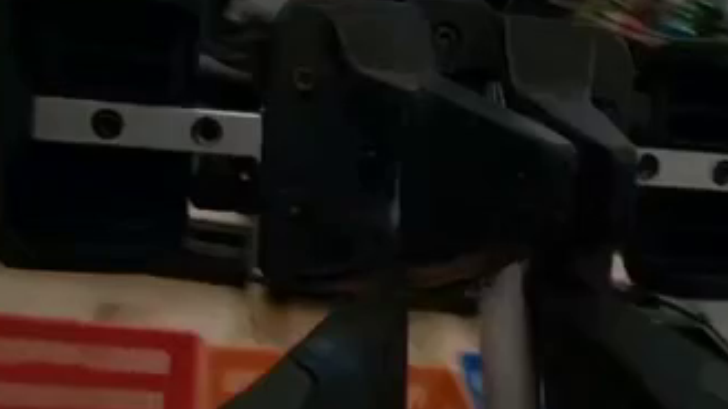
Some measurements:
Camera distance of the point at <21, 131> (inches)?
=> 5.8 inches
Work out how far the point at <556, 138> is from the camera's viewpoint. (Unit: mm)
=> 88 millimetres
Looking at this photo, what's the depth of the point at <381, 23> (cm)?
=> 13.9 centimetres
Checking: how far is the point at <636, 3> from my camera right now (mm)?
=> 4786 millimetres
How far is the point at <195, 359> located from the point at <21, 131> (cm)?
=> 26.9 centimetres
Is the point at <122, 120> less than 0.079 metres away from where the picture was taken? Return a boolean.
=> false
